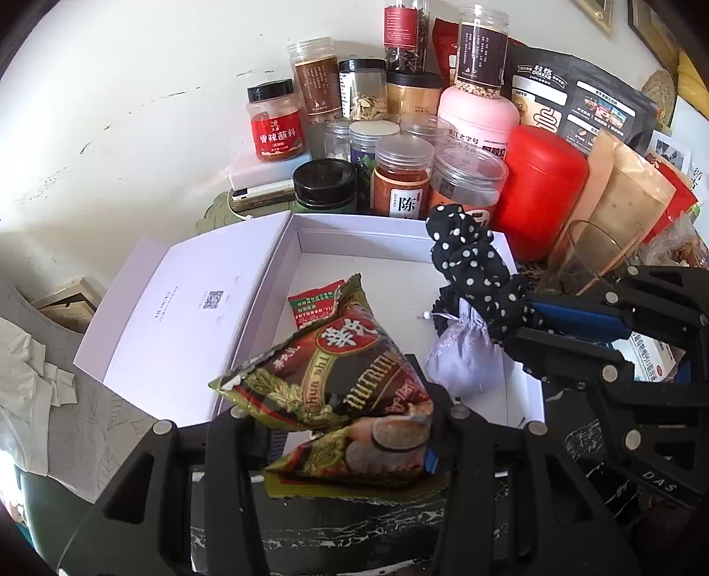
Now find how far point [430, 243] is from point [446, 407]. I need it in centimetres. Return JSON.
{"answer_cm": 22.1}
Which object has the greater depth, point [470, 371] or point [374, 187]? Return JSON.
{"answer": "point [374, 187]"}
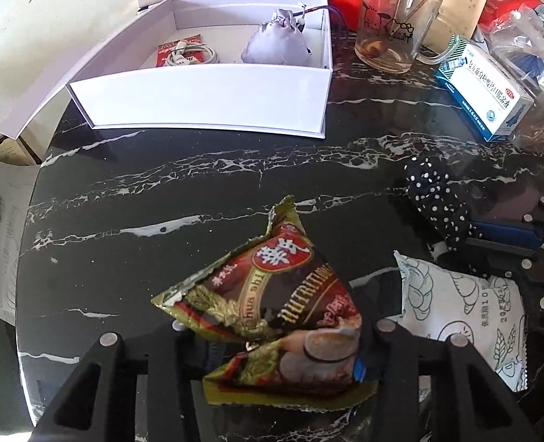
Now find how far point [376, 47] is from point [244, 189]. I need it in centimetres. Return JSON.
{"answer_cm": 21.4}
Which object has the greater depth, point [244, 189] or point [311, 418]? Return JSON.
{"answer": "point [244, 189]"}
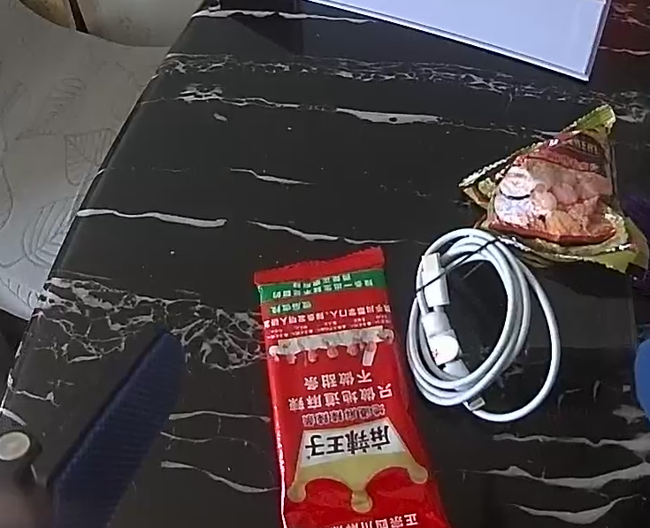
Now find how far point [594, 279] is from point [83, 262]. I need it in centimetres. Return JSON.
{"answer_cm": 24.6}
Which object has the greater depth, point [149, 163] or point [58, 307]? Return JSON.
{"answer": "point [149, 163]"}
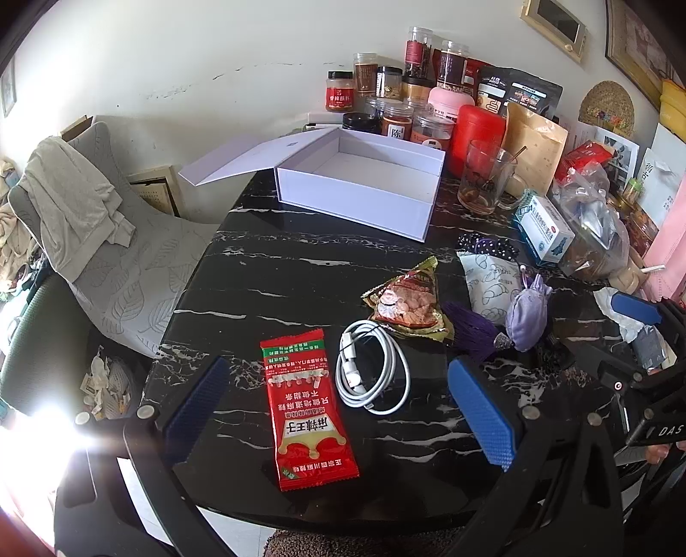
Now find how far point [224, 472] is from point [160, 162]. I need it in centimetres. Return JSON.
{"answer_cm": 96.9}
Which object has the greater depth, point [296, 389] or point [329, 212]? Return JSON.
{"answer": "point [329, 212]"}
